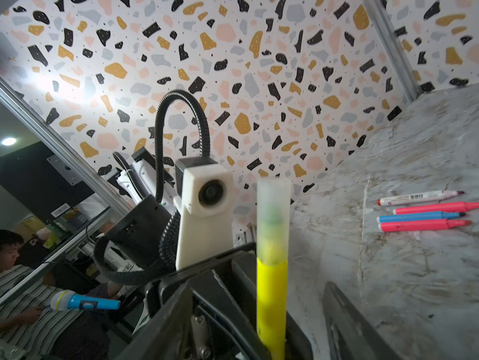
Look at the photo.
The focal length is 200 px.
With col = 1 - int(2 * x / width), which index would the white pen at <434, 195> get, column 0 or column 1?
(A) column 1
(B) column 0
B
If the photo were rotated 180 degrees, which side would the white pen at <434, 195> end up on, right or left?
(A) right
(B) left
B
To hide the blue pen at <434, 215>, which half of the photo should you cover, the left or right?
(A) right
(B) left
A
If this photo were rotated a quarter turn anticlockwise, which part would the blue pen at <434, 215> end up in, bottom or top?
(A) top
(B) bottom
A
